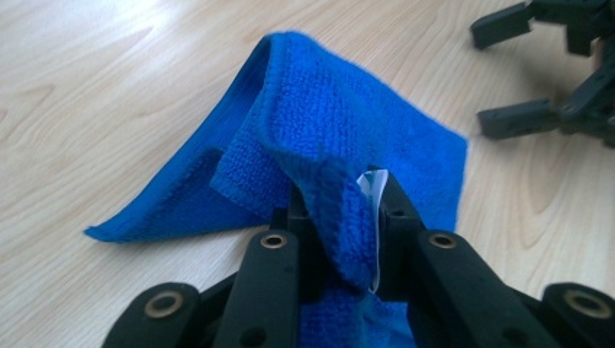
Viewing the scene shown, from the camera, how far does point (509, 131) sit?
19.9 cm

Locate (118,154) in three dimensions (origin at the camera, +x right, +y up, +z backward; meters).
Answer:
(-0.101, 0.010, -0.167)

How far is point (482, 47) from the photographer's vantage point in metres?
0.262

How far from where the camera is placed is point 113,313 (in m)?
0.133

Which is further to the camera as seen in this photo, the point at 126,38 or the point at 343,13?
the point at 343,13

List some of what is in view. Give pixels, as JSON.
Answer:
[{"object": "pinched cloth", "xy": [341, 145]}, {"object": "white label", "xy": [372, 183]}]

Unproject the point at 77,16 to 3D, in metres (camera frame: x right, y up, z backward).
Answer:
(-0.152, 0.104, -0.206)

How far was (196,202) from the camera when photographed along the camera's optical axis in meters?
0.143

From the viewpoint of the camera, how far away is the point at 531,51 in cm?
28.1

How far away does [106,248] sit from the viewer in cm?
14.4

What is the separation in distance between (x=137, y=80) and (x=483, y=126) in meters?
0.222

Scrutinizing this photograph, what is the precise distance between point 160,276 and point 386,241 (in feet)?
0.371

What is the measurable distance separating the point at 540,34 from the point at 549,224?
0.205 metres

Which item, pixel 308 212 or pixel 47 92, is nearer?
pixel 308 212

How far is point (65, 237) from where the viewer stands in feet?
0.471

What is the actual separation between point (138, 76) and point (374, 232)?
0.181 m

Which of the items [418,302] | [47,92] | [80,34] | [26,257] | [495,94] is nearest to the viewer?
[418,302]

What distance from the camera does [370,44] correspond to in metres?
0.244
